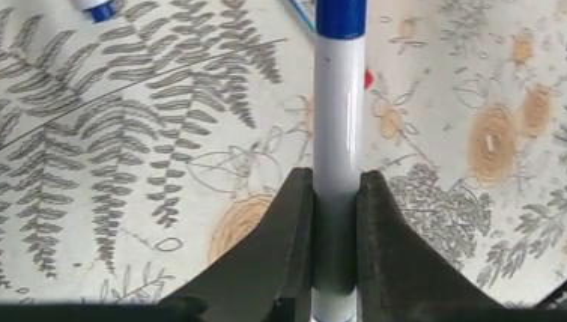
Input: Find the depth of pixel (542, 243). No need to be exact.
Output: 37 centimeters
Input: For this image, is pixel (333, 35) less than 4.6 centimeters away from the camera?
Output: no
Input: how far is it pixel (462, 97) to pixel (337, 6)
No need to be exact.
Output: 21 centimeters
